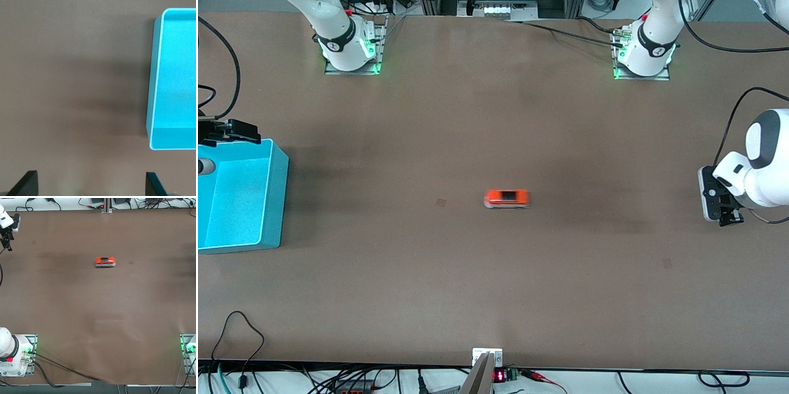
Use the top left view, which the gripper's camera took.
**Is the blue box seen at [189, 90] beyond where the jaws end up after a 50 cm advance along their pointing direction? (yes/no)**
no

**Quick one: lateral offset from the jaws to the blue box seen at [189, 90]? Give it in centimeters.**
24.8 cm right

